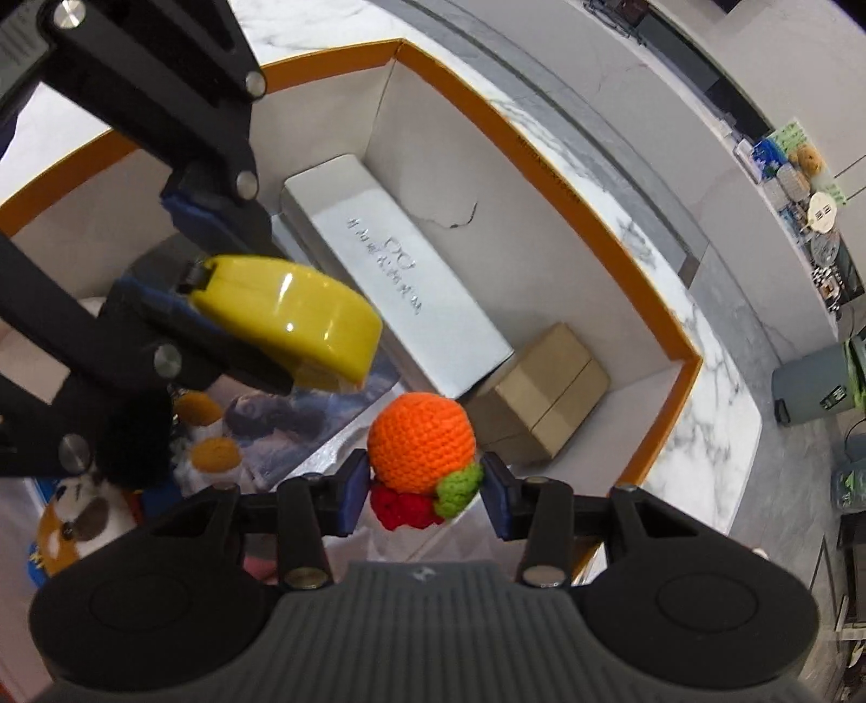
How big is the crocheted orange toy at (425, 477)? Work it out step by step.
Physical span ≈ 4.3 cm
Edge pixels: (421, 392), (428, 525)
Apparent span = √((428 − 421)² + (525 − 392)²) = 133 px
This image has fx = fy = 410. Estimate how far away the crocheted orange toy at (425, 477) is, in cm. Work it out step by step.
Distance from the camera = focal length × physical span ÷ apparent span = 410 × 4.3 ÷ 133 = 13.3 cm
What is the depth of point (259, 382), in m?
0.096
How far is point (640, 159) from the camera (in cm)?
115.4
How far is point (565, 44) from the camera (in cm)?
105.0
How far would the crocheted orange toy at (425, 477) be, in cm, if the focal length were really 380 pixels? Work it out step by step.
Distance from the camera = focal length × physical span ÷ apparent span = 380 × 4.3 ÷ 133 = 12.3 cm
